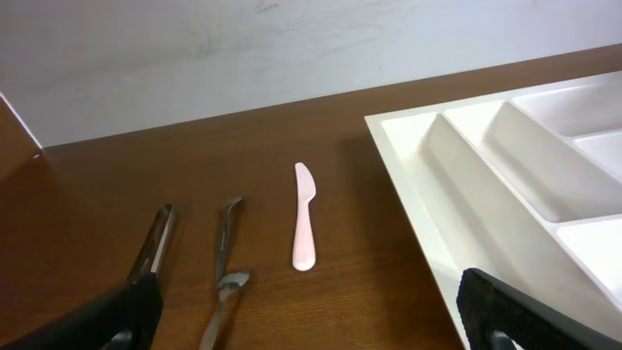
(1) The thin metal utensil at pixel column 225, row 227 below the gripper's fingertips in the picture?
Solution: No
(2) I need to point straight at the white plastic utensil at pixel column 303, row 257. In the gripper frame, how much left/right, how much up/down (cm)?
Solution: Left by 0.8 centimetres and down by 13.1 centimetres
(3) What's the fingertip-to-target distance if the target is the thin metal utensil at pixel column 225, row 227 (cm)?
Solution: Approximately 27.8 centimetres
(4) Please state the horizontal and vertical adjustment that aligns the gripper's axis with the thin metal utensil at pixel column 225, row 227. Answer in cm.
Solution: Left by 9.7 centimetres and down by 13.6 centimetres
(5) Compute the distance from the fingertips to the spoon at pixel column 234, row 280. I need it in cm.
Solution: Approximately 21.8 centimetres
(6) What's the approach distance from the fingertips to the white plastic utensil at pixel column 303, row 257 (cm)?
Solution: Approximately 16.6 centimetres
